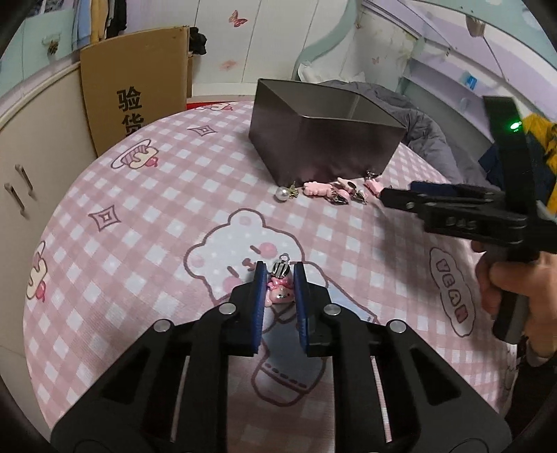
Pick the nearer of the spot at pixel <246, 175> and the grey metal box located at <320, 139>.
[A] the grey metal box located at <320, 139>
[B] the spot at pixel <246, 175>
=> A
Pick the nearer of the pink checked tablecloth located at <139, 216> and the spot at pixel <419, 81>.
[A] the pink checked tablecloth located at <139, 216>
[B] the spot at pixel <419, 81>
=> A
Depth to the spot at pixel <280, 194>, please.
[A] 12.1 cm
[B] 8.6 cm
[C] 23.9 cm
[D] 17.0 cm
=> D
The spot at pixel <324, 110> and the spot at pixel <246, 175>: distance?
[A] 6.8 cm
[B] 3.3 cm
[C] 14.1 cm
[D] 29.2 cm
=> C
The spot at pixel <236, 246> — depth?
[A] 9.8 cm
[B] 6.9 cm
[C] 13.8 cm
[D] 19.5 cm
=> C
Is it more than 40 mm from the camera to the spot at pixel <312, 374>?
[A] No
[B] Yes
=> B
